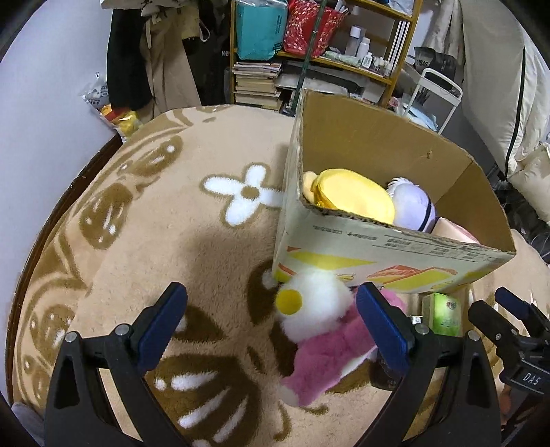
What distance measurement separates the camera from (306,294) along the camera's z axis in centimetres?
13.2

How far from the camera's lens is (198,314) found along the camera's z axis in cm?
16.1

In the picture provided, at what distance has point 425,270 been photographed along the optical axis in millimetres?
130

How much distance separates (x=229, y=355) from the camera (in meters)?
0.147

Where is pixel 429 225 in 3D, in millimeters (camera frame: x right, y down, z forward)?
(171, 1, 185)

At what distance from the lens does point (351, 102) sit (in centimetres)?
16.8

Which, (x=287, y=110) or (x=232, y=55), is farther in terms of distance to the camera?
(x=287, y=110)

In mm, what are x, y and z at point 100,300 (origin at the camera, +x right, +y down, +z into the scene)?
(-177, 78, 155)

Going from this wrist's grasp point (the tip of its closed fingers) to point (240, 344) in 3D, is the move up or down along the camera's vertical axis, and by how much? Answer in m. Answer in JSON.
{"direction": "down", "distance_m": 0.063}

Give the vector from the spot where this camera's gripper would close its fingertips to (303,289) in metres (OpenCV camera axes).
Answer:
(0.021, 0.008, 0.006)

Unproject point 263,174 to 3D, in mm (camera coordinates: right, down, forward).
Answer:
(-10, -61, 254)

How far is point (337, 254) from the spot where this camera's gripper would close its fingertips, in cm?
4.3

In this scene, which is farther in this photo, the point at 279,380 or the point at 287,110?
the point at 287,110

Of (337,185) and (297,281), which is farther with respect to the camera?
(337,185)

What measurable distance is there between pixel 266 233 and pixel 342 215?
125 millimetres

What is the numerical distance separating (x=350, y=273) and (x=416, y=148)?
17.1 centimetres

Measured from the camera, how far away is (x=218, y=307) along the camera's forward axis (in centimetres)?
16.6

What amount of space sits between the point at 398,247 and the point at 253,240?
0.132m

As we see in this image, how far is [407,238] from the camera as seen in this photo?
9.5 cm

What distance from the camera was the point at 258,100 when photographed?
2.742ft

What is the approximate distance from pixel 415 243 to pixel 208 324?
163 millimetres

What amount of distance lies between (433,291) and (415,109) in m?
0.801

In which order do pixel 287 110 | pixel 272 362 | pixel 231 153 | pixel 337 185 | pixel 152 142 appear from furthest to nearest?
pixel 287 110
pixel 152 142
pixel 231 153
pixel 337 185
pixel 272 362

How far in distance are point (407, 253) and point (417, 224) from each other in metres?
0.107

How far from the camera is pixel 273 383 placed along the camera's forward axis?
141 mm

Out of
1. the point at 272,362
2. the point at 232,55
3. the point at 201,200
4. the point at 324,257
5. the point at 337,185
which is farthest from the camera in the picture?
the point at 232,55

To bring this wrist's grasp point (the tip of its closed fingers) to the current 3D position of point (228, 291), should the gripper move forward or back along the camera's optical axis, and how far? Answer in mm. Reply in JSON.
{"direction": "forward", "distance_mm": 43}
